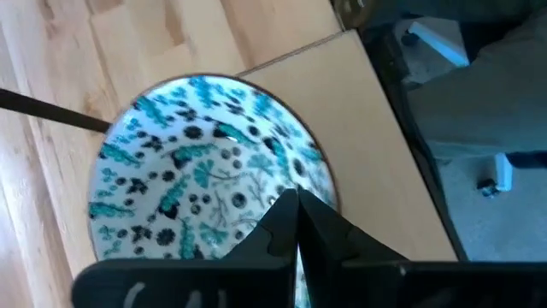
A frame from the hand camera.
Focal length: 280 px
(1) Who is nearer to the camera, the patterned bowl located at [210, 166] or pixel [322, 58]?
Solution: That would be the patterned bowl located at [210, 166].
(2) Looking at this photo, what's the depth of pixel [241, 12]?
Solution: The camera is 9.6 in from pixel [241, 12].
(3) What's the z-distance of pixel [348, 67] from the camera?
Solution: Depth: 8.0 in.
